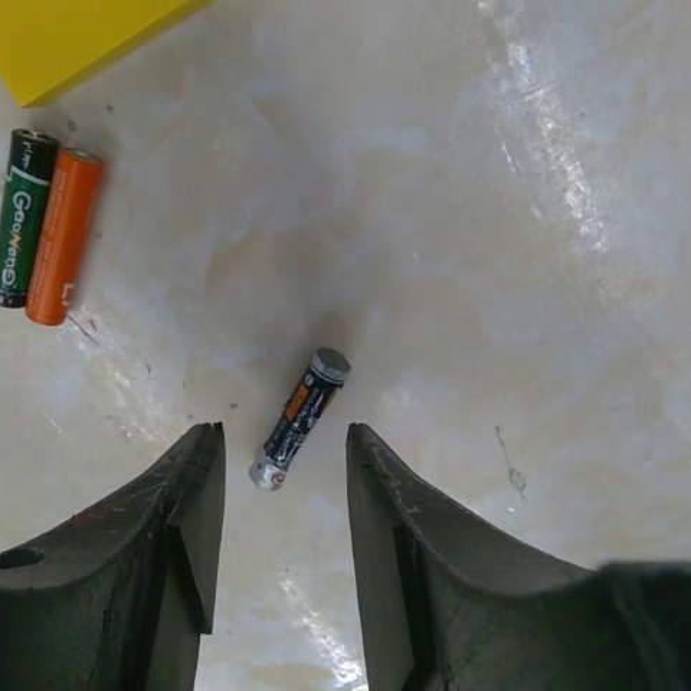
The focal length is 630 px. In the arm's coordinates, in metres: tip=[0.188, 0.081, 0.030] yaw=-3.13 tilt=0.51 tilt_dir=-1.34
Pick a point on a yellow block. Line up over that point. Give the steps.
Yellow block: pixel (49, 39)
Where the gripper would land: (288, 413)
Gap right in the picture ~ -0.048 m
Gap up in the picture ~ 0.086 m
Picture right, in the arm's axes = (cos(yaw), sin(yaw)) = (cos(-3.13), sin(-3.13)) = (-1.000, -0.012)
Picture up, in the arm's axes = (-sin(yaw), cos(yaw)) = (0.012, -1.000)
Move = gap right * picture right + gap up * picture up = -0.048 * (-1.000, -0.012) + 0.086 * (0.012, -1.000) = (0.049, -0.085) m
Goal = tip + move = (0.188, 0.081) + (0.049, -0.085) = (0.237, -0.004) m
Distance to move = sqrt(0.049**2 + (-0.085)**2) = 0.098 m
Lined up to begin with (within 0.02 m)? 0.098 >= 0.02, so no
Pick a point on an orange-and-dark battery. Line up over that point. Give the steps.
Orange-and-dark battery: pixel (79, 169)
Where the gripper would land: (288, 413)
Gap right in the picture ~ -0.046 m
Gap up in the picture ~ 0.060 m
Picture right, in the arm's axes = (cos(yaw), sin(yaw)) = (cos(-3.13), sin(-3.13)) = (-1.000, -0.012)
Picture up, in the arm's axes = (-sin(yaw), cos(yaw)) = (0.012, -1.000)
Move = gap right * picture right + gap up * picture up = -0.046 * (-1.000, -0.012) + 0.060 * (0.012, -1.000) = (0.047, -0.059) m
Goal = tip + move = (0.188, 0.081) + (0.047, -0.059) = (0.235, 0.022) m
Distance to move = sqrt(0.047**2 + (-0.059)**2) = 0.075 m
Lined up to begin with (within 0.02 m)? 0.075 >= 0.02, so no
